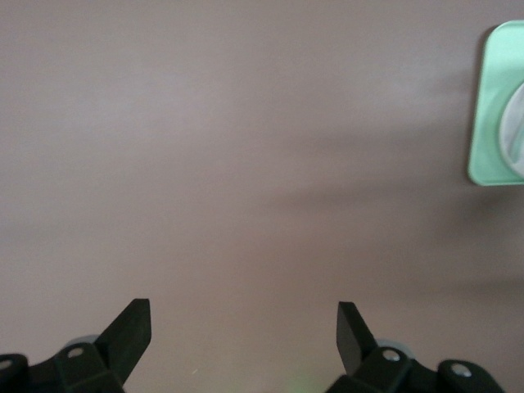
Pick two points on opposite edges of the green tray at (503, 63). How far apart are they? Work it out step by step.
Actual size ~ 26.1 cm
Opposite edges: (496, 28), (496, 184)
Apparent size = 184 - 28 = 156 px
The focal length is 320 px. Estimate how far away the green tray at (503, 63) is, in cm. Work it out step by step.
Distance = focal length * actual size / apparent size = 320 * 26.1 / 156 = 53.5 cm
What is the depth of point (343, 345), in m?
0.138
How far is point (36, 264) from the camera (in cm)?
57.2
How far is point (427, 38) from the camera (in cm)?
51.2
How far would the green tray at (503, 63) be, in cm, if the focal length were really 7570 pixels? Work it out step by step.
Distance = focal length * actual size / apparent size = 7570 * 26.1 / 156 = 1266.5 cm
